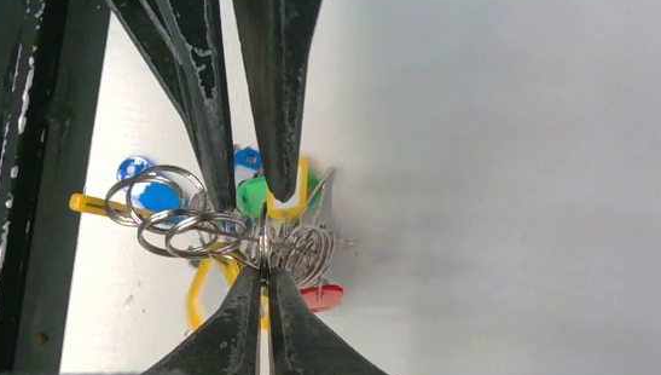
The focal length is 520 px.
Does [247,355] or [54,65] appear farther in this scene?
[54,65]

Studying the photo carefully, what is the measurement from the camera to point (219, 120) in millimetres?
125

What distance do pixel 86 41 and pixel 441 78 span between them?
8.70 inches

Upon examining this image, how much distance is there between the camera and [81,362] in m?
0.27

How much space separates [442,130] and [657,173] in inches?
5.11

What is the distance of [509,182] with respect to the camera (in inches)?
12.55

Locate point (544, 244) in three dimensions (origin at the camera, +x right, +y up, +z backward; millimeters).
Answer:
(122, -34, -314)

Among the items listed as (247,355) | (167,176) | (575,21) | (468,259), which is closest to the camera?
(247,355)

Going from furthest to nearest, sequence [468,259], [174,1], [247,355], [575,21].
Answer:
[575,21] > [468,259] > [174,1] > [247,355]

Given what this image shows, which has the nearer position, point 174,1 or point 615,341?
point 174,1

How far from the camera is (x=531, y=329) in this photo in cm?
30.4

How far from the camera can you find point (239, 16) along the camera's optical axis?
0.14 metres

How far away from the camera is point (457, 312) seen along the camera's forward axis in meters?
0.30

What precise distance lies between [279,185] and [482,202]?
0.665 feet

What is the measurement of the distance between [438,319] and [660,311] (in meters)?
0.13

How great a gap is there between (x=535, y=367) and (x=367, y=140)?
15.9 cm

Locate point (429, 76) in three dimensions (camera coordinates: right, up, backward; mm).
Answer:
(58, 66, -325)

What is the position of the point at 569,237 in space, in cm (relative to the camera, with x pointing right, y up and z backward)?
(13.7, -3.0, -31.7)

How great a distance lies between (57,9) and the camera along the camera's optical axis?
12.29 inches

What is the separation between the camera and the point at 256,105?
0.459 ft

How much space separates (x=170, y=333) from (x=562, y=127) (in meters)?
0.26

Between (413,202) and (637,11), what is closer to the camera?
(413,202)

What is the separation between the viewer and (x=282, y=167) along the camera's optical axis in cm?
13.7
